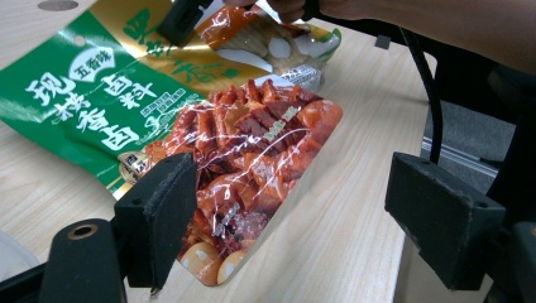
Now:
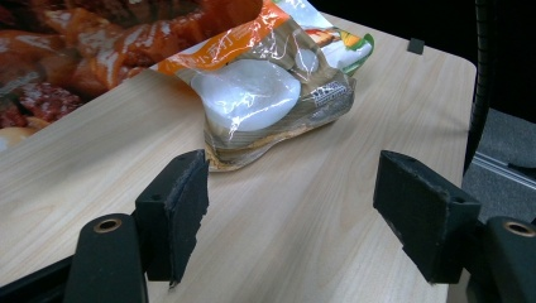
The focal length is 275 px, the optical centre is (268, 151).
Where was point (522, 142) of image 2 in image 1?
[492, 138]
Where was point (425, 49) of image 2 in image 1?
[391, 45]
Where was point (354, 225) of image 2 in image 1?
[322, 191]
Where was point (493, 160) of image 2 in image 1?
[466, 155]
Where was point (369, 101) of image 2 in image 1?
[339, 89]
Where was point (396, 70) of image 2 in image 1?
[364, 62]
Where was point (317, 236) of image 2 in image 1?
[289, 201]
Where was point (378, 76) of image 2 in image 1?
[348, 67]
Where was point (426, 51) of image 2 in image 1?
[392, 46]
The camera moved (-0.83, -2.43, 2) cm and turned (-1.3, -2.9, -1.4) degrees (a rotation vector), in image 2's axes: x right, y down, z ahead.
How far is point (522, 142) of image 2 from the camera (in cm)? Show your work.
Match in image 1: (492, 138)
Lens distortion: small
With the camera's turn undone = (492, 138) rotated by (1.3, 2.9, 1.4) degrees = (517, 137)
Shift in x = 517 - 522 = -5 px, too small to triangulate
Estimated depth: about 126.1 cm
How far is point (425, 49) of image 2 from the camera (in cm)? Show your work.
Match in image 1: (391, 45)
Lens distortion: small
With the camera's turn undone = (391, 45) rotated by (1.3, 2.9, 1.4) degrees = (412, 38)
Shift in x = 412 - 425 = -13 px
Pixels from centre = 412 - 268 = 144 px
Depth = (focal length * move right - pixels from centre * move ahead) / shift = (275 * (-0.83) - 144 * 2) / (-13) = (-228.25 - 288) / (-13) = -516.25 / (-13) = 39.7 cm
